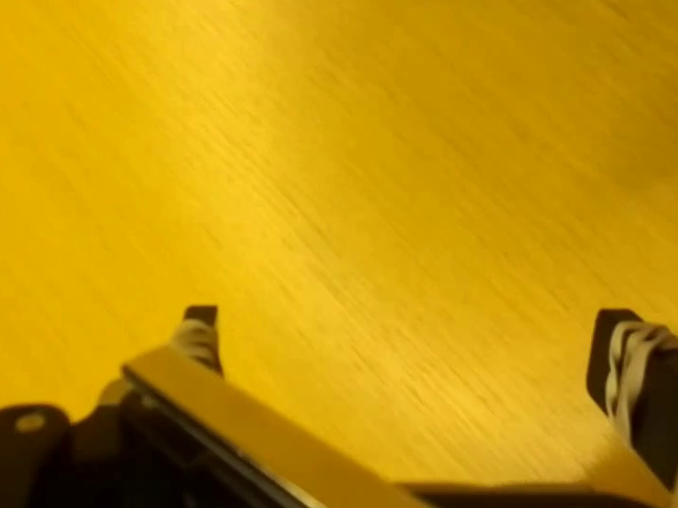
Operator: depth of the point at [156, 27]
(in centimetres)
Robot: roughly 27 cm
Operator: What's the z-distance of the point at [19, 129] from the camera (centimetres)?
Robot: roughly 34 cm
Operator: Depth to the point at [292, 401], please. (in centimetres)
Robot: roughly 30 cm
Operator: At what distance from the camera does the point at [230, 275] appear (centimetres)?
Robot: roughly 30 cm
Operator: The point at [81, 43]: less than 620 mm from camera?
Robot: yes
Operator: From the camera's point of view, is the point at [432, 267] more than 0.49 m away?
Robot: no
